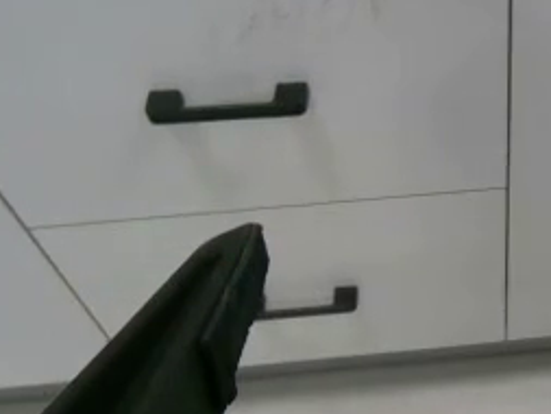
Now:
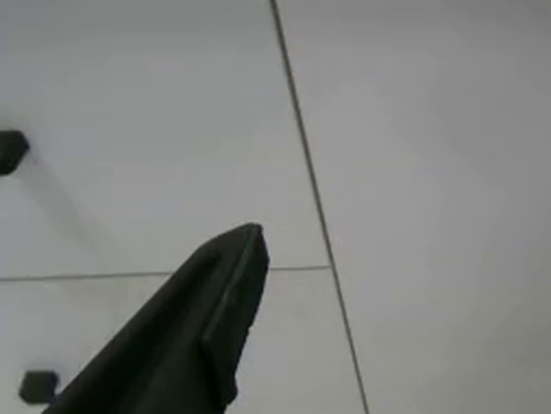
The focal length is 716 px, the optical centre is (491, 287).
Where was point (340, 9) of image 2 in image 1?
out of view
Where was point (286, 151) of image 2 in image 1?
out of view
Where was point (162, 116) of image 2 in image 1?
out of view
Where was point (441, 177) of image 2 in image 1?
out of view
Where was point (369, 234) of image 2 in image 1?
out of view
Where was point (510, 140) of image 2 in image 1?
out of view
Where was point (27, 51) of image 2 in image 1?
out of view
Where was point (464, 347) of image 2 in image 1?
out of view
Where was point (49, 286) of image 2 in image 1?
out of view
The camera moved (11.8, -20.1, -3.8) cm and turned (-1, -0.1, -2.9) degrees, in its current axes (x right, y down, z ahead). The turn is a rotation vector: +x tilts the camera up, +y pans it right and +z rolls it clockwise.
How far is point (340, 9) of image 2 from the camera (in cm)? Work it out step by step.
Same point in image 1: out of view, so can't triangulate
Depth ≈ 30.1 cm
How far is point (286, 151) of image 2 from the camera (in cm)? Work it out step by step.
Same point in image 1: out of view, so can't triangulate
Depth ≈ 36.3 cm
